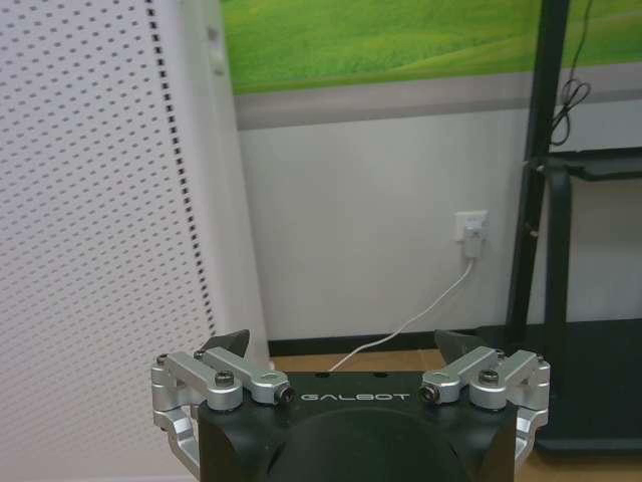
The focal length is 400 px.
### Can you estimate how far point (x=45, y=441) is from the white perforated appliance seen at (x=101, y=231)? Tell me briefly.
18.5 inches or so.

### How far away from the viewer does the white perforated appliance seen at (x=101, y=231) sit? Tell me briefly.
The camera is 22.1 inches from the white perforated appliance seen at (x=101, y=231).

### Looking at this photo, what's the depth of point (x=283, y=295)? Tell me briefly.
Maybe 46.2 inches.

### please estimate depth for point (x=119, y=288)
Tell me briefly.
Estimated at 23.5 inches.

